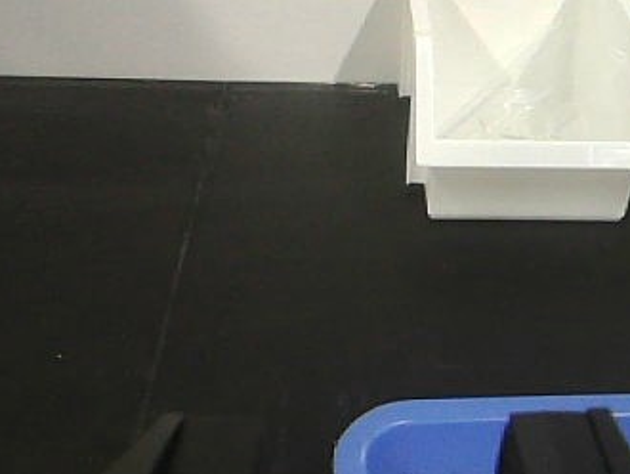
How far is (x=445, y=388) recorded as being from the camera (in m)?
0.485

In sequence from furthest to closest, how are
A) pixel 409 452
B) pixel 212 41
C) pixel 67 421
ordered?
pixel 212 41, pixel 67 421, pixel 409 452

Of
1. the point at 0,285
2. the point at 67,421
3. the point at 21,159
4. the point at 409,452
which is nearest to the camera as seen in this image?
the point at 409,452

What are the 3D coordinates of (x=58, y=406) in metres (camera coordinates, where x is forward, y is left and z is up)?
(0.481, 0.127, -0.084)

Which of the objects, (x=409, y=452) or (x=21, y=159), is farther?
(x=21, y=159)

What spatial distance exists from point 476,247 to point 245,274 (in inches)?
5.71

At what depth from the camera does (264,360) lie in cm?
50.6

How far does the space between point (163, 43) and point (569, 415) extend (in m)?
0.707

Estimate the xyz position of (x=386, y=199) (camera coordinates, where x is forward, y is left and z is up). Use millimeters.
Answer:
(634, -48, 25)

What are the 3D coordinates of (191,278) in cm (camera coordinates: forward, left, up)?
(56.9, 7.3, -2.5)

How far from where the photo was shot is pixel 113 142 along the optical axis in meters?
0.709

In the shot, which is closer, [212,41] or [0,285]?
[0,285]

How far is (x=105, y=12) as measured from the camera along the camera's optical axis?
0.760m

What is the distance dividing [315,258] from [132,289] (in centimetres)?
11.0

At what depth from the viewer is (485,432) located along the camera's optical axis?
0.426 meters

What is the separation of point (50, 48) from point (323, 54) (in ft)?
0.720

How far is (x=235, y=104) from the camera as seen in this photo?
75.5 cm

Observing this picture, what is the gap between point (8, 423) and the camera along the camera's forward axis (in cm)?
47.3

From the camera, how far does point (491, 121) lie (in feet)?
2.354

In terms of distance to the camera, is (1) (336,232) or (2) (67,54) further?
(2) (67,54)

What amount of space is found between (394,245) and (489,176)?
76 millimetres

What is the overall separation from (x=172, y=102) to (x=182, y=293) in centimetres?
25.1

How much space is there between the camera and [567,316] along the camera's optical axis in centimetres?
52.8
